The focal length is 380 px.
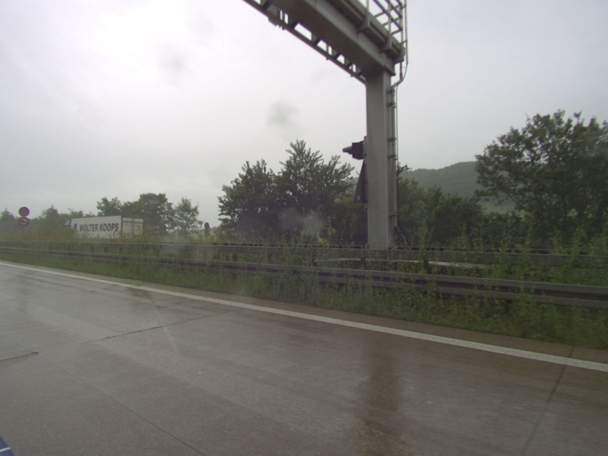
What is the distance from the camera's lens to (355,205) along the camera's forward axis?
113 feet

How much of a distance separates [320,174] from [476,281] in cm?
3166

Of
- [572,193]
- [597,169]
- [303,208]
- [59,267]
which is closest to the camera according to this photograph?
[59,267]

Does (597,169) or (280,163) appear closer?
(597,169)

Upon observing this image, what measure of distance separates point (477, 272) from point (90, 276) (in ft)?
40.9

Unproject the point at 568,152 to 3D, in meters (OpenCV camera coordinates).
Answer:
(15.82, -4.40, 24.29)

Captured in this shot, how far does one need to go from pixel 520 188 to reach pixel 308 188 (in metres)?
19.5

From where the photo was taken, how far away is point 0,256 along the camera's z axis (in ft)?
73.5

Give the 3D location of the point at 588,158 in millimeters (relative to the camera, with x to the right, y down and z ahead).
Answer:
(16635, -3972, 23826)

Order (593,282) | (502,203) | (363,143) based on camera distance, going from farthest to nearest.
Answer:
(502,203) > (363,143) > (593,282)

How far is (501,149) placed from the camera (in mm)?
25675

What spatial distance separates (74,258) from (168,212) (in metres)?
53.6

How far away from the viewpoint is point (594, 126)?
80.9ft

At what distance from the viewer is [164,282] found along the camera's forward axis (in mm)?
11232

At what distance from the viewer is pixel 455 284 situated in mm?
6695

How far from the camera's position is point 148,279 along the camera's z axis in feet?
38.5

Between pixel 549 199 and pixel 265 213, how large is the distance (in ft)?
82.0

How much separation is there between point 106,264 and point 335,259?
31.6 ft

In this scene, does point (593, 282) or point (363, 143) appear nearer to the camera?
point (593, 282)

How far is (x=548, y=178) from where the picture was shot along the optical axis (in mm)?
24000

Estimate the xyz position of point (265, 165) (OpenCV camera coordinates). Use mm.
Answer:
(-4285, -6707, 41987)

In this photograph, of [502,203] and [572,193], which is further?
[502,203]

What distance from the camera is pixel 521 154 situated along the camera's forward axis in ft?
84.6
